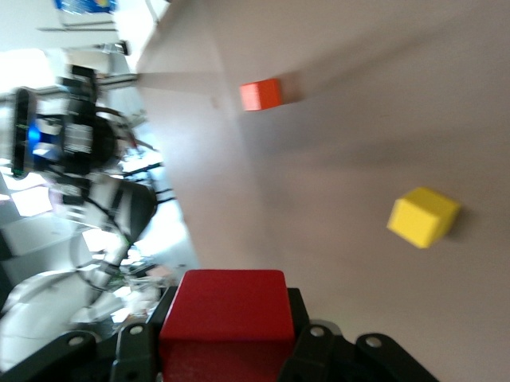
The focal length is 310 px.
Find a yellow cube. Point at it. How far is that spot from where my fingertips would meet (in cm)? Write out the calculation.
Where the fingertips would meet: pixel (236, 304), depth ≈ 16.4 cm
Yellow cube: pixel (422, 217), depth ≈ 35.0 cm
Ahead = object depth - fingertip depth = 35.0 - 16.4 = 18.6 cm
Right of the fingertips ≈ 20.0 cm
Down from the fingertips ≈ -3.1 cm
Total distance = √(ahead² + right² + down²) = √(18.6² + 20.0² + (-3.1)²) = 27.5 cm
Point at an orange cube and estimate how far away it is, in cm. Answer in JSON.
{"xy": [260, 95], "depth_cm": 54.6}
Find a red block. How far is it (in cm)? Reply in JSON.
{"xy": [224, 314], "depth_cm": 12.0}
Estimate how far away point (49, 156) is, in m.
0.368
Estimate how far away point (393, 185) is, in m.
0.427
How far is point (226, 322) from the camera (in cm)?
11.6
